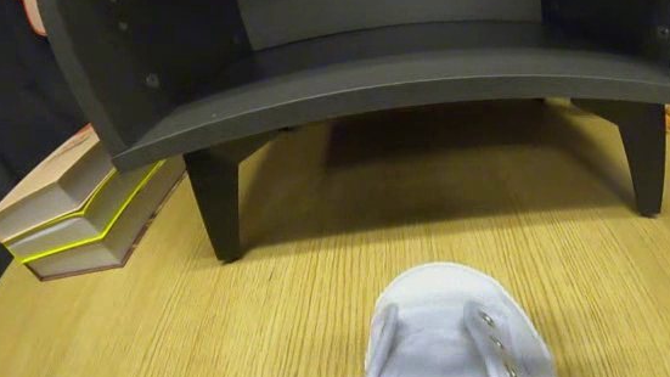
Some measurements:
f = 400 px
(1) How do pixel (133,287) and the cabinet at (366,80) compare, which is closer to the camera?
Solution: The cabinet at (366,80)
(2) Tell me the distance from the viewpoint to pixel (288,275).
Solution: Around 25.8 cm
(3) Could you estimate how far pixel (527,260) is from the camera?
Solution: Around 21.3 cm
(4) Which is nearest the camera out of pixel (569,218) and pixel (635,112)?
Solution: Pixel (635,112)
